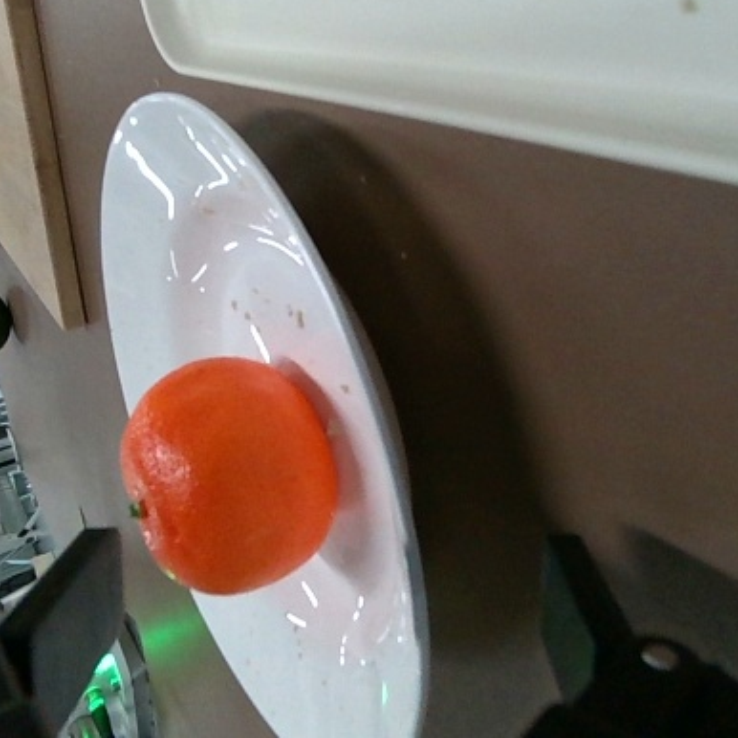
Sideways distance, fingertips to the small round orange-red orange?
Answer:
left 3.4 centimetres
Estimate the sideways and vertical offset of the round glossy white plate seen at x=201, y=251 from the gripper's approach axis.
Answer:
left 5.7 centimetres; up 5.8 centimetres
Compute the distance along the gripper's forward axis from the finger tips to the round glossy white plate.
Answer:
approx. 12.1 centimetres
